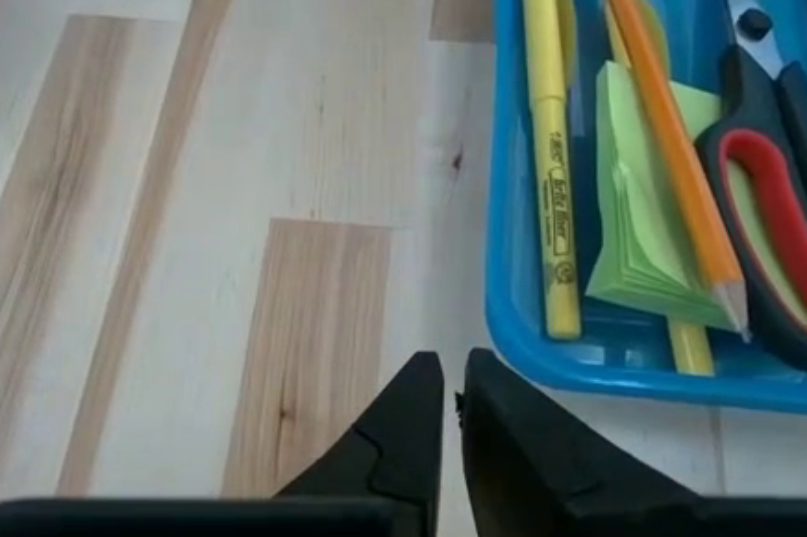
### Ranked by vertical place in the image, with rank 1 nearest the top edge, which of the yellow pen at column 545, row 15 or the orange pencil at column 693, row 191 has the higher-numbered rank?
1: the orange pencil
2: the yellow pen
1

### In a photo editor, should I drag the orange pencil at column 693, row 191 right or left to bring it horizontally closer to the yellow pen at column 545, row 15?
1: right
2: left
2

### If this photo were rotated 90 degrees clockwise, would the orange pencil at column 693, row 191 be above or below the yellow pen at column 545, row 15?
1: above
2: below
2

